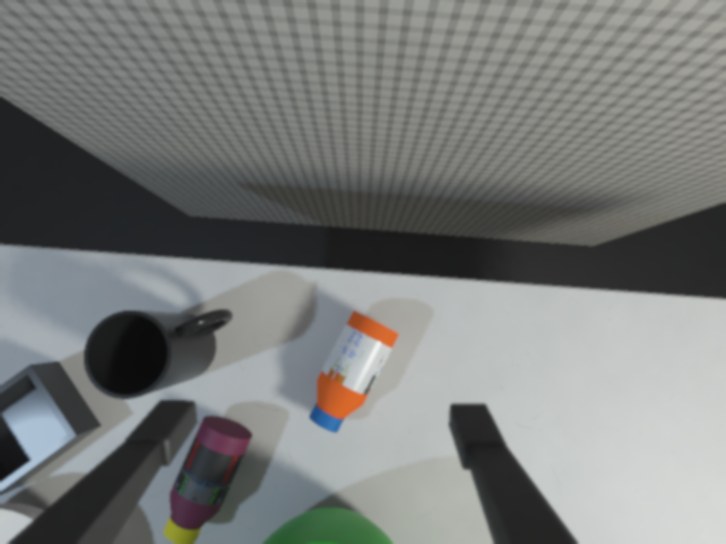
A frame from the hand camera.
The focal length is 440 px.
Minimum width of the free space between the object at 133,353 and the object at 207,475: 37mm
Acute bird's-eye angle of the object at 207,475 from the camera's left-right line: 67°
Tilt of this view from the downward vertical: 7°
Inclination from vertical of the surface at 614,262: 90°
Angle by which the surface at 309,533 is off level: 88°
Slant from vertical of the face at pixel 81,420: 0°
